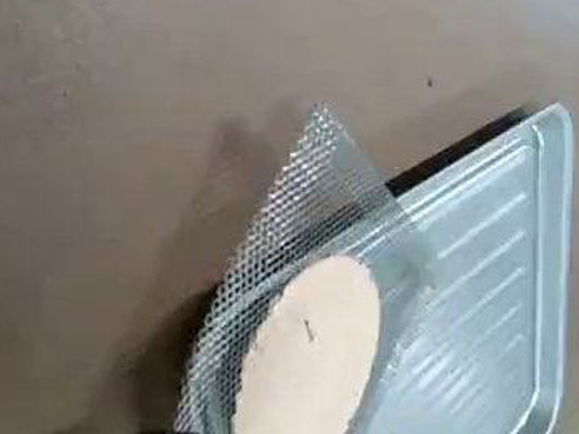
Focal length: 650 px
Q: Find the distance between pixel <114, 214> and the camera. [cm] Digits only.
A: 16.1
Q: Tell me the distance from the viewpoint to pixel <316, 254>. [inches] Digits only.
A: 8.1
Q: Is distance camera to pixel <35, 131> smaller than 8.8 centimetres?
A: no
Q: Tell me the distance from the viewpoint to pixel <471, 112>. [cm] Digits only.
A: 29.1
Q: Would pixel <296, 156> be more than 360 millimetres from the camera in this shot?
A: no
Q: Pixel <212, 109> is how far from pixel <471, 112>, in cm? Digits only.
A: 14.8
